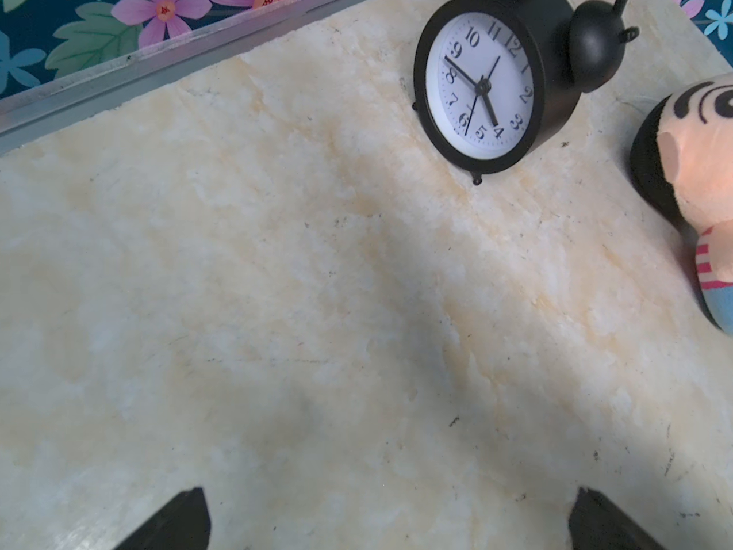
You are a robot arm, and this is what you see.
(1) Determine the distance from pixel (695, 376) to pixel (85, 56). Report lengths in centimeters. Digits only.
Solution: 43.4
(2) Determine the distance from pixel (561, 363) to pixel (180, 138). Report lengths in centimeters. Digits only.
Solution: 24.7
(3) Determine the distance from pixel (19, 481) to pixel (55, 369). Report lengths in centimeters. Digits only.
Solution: 4.0
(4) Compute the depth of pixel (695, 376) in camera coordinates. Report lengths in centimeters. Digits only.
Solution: 24.3
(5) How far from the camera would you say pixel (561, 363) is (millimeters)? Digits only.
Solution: 224
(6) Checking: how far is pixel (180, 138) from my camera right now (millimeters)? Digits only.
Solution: 218
